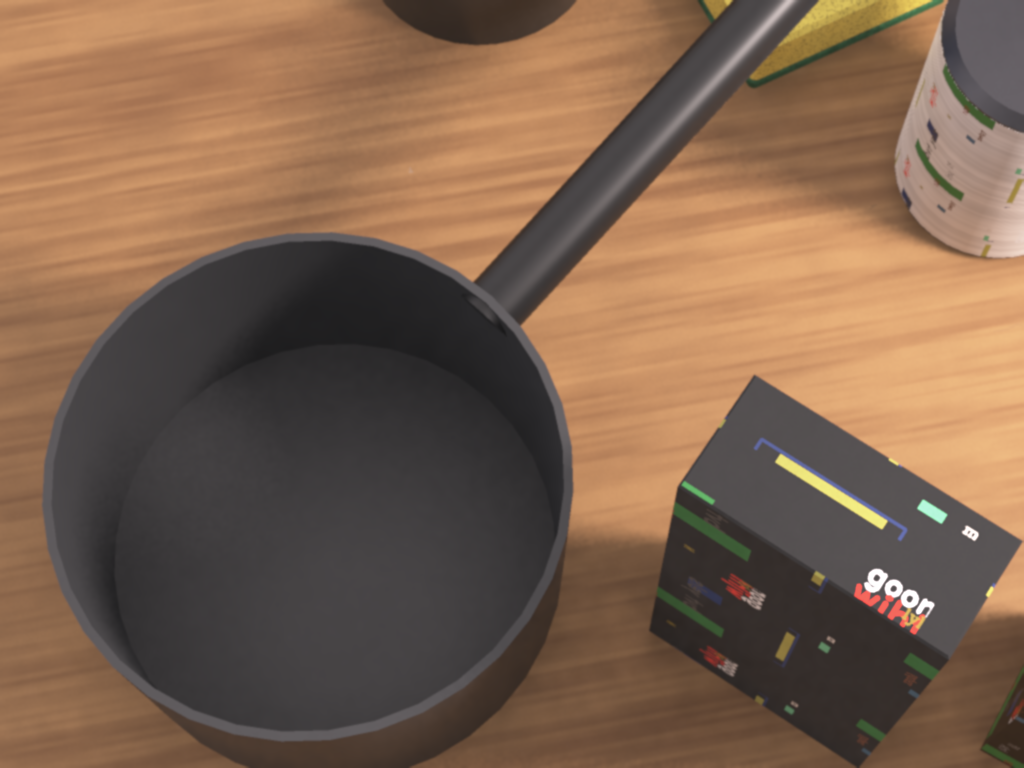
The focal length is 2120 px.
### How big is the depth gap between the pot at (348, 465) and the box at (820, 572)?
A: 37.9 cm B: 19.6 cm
B

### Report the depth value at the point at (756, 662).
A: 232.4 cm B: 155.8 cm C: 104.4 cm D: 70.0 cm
D

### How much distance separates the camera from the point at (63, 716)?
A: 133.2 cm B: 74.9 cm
B

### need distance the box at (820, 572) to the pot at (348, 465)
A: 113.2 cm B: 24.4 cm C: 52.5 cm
B

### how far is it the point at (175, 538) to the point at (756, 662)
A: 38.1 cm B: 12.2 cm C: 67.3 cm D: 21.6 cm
D

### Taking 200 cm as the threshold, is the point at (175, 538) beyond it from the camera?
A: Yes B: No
B

